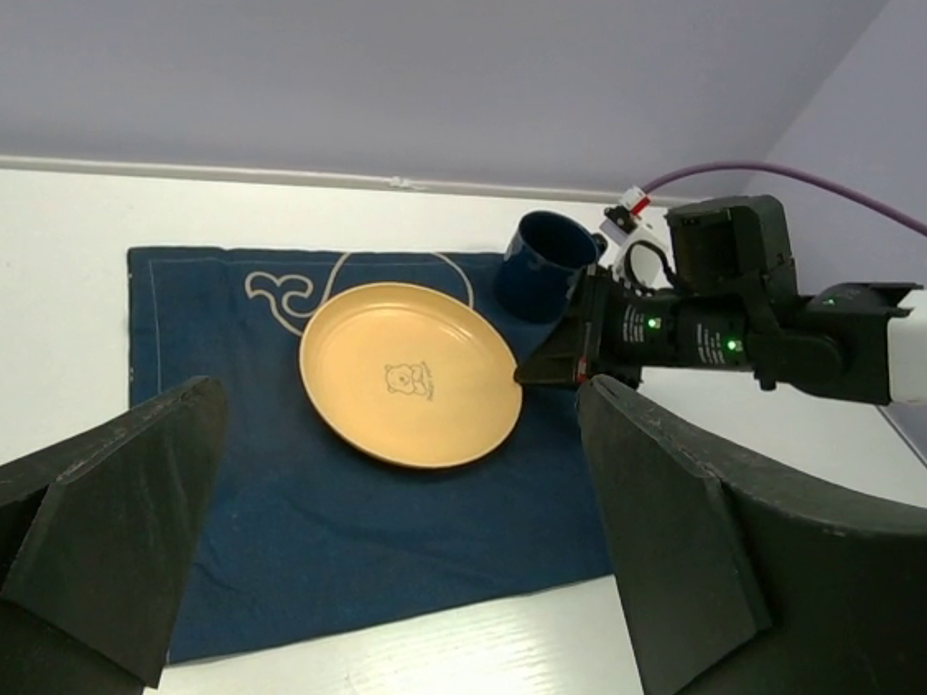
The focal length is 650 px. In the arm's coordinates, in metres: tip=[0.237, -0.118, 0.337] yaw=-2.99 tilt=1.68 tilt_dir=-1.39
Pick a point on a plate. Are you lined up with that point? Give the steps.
Plate: at (407, 373)
Spot straight below the gripper: below the image
Gap right in the image ≈ 0.073 m
Gap up in the image ≈ 0.282 m
Image right, in the arm's axes = (cos(yaw), sin(yaw)) = (cos(-2.99), sin(-2.99)) = (-0.989, -0.151)
Image up, in the arm's axes = (-sin(yaw), cos(yaw)) = (0.151, -0.989)
Move = gap right × image right + gap up × image up = 0.073 × (-0.989, -0.151) + 0.282 × (0.151, -0.989) = (-0.030, -0.290) m
Goal = tip + move = (0.237, -0.118) + (-0.030, -0.290) = (0.207, -0.408) m
Length of the move = √((-0.030)² + (-0.290)²) = 0.292 m
Lined up (within 0.02 m)? 0.292 ≥ 0.02, so no
